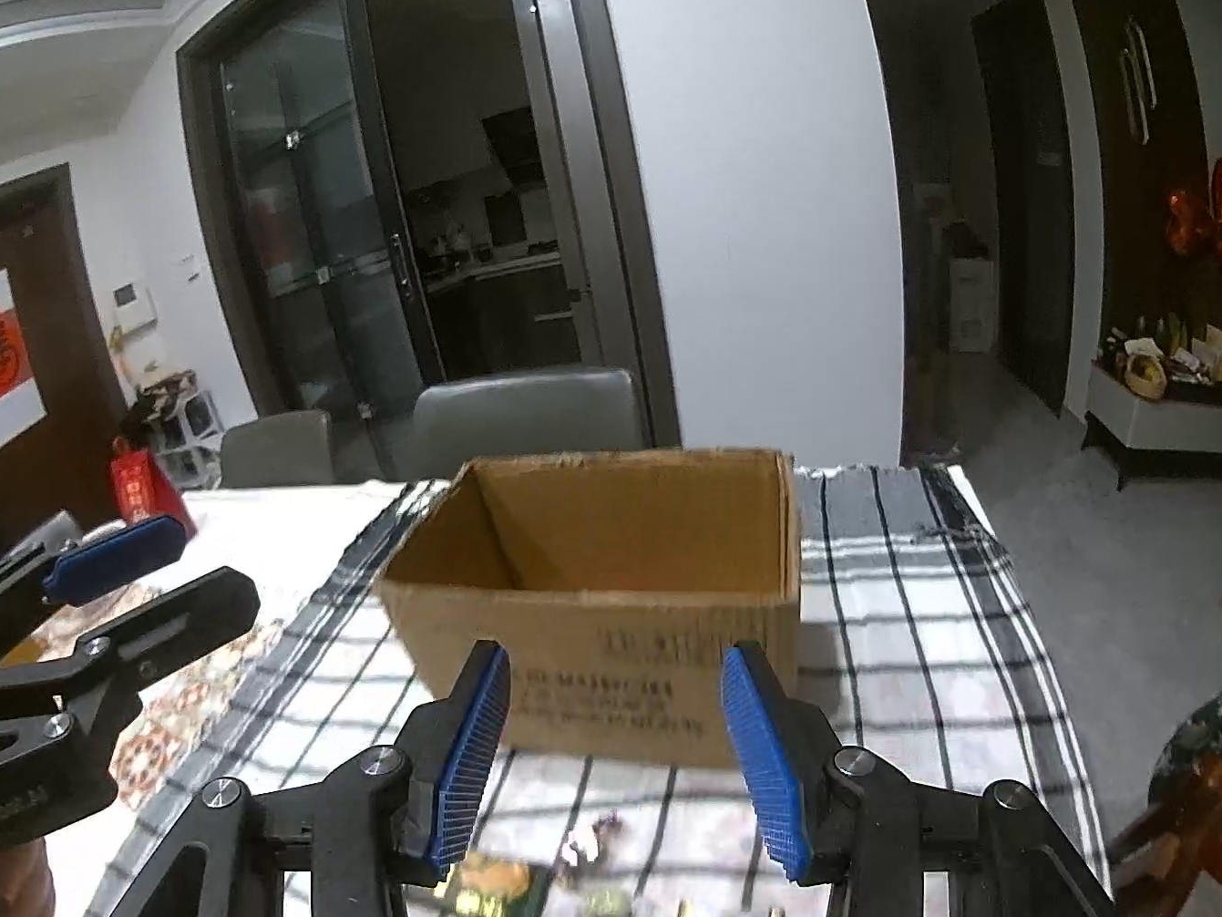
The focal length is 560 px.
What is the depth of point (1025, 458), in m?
1.815
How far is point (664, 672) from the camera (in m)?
0.273
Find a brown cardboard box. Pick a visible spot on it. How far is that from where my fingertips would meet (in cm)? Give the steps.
Where the fingertips would meet: at (621, 656), depth ≈ 12.9 cm
Brown cardboard box: at (615, 575), depth ≈ 43.5 cm
Ahead = object depth − fingertip depth = 43.5 − 12.9 = 30.6 cm
Right of the fingertips ≈ -0.2 cm
Down from the fingertips ≈ 2.1 cm
Distance = √(ahead² + right² + down²) = √(30.6² + (-0.2)² + 2.1²) = 30.7 cm
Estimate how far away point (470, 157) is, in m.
3.086
